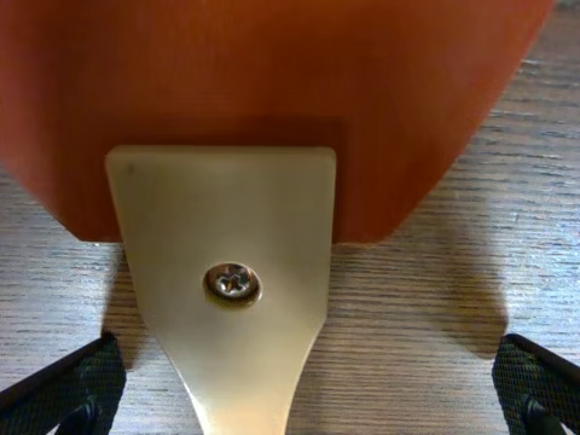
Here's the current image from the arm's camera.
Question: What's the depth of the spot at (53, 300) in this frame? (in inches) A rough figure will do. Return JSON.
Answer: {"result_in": 4}

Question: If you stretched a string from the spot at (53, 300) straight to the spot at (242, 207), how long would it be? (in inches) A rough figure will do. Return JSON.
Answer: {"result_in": 2}

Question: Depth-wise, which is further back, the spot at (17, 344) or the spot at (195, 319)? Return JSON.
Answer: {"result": "spot at (17, 344)"}

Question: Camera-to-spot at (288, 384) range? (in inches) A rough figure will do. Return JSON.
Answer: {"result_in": 3}

